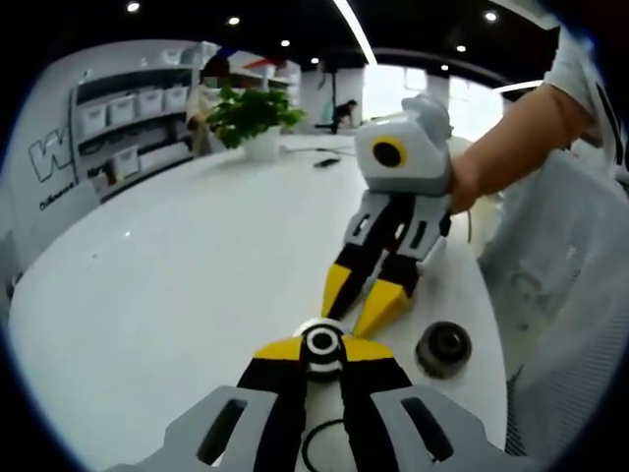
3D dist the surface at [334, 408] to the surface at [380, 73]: 5.38 meters
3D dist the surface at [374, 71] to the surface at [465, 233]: 5.17 meters
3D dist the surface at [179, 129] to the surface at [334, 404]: 2.97 meters
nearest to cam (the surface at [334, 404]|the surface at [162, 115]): the surface at [334, 404]
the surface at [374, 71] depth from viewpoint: 3.50 meters
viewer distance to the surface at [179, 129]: 1.93 meters
